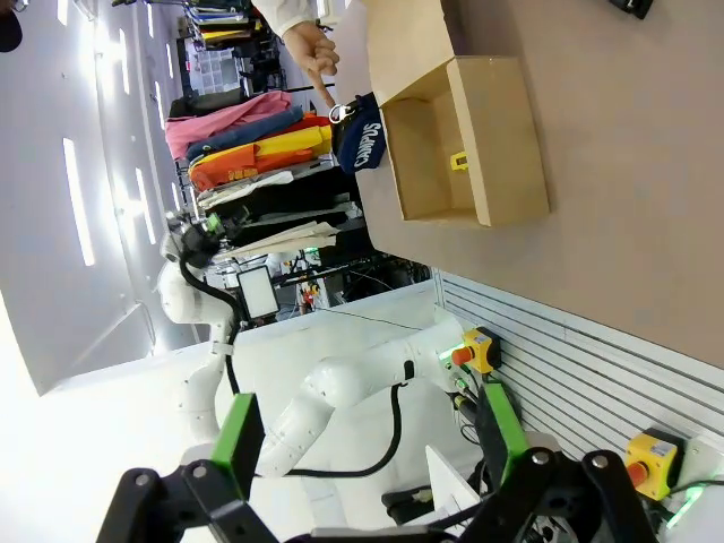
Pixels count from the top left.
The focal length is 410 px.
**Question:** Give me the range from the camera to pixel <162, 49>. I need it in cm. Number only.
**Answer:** 573.6

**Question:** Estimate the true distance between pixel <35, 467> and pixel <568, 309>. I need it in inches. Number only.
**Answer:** 106.3

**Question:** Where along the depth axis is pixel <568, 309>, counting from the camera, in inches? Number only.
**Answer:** 17.1

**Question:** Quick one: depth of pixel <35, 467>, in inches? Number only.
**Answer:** 65.1

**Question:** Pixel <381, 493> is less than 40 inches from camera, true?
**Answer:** No

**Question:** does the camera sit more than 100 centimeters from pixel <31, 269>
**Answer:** Yes

